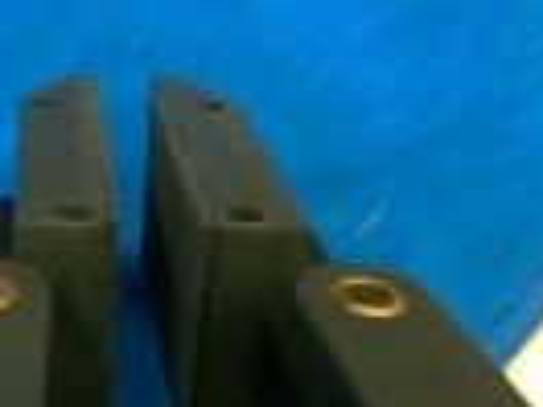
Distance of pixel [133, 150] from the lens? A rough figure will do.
5 in
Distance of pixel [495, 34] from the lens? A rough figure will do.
5 in
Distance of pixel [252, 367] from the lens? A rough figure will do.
3 in
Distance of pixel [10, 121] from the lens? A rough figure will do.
5 in
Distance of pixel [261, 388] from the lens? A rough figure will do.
3 in
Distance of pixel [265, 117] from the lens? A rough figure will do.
5 in
